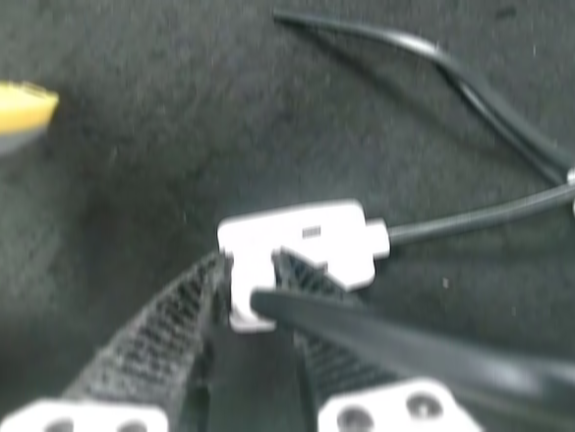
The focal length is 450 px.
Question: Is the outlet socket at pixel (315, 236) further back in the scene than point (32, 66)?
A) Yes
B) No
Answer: B)

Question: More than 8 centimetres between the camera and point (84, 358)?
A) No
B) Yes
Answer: B)

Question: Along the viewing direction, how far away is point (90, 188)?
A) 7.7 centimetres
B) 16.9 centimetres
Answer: B)

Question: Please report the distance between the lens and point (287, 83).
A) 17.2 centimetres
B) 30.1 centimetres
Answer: A)

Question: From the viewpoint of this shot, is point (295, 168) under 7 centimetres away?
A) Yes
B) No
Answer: B)

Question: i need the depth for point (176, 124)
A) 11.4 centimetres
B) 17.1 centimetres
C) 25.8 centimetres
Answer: B)

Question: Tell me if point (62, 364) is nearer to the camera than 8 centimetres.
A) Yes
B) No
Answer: B)

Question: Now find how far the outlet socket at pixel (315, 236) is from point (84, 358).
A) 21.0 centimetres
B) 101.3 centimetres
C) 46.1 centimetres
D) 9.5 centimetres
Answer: D)

